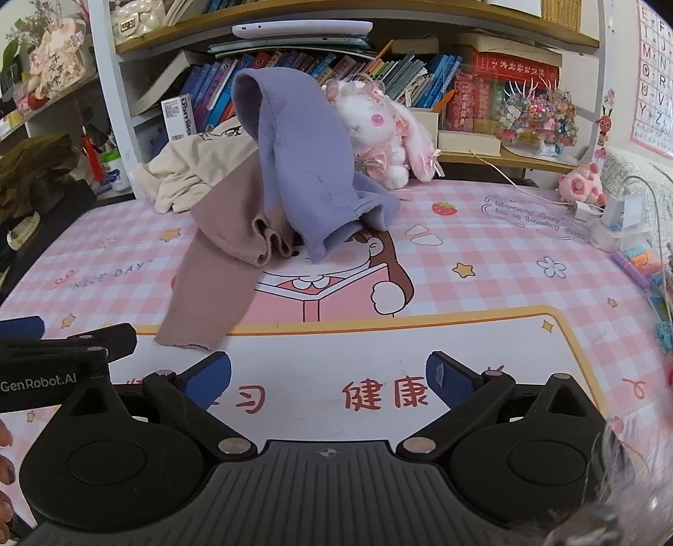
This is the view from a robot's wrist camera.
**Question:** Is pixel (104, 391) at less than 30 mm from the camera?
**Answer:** nope

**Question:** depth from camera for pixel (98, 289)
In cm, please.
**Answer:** 34.7 cm

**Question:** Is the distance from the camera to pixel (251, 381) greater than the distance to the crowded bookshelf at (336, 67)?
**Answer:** nope

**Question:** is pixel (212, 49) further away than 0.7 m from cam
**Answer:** nope

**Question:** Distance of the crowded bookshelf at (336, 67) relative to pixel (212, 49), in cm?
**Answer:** 23.2 cm

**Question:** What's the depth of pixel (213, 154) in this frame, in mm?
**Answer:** 494 mm

